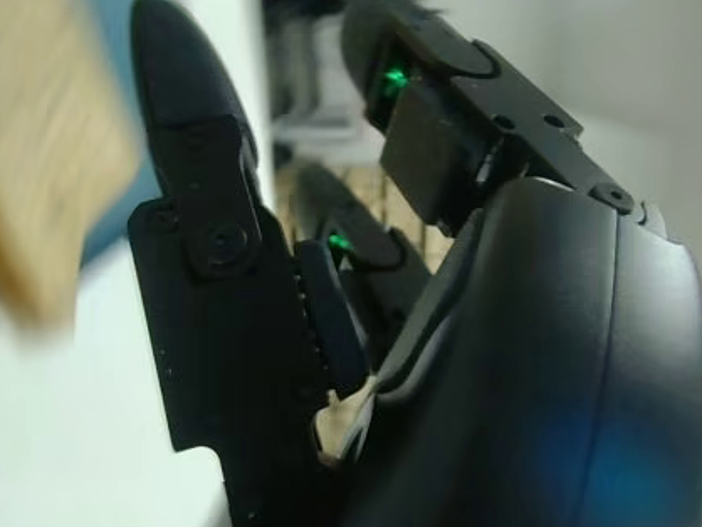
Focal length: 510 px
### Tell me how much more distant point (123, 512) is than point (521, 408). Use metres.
That's about 0.254 m.

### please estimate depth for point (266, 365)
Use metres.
Maybe 0.072 m.

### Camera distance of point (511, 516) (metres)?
It's roughly 0.051 m from the lens.

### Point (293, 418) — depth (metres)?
The depth is 0.071 m.

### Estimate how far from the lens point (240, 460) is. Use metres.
It's 0.069 m away.

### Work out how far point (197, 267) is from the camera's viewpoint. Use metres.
Depth: 0.074 m.

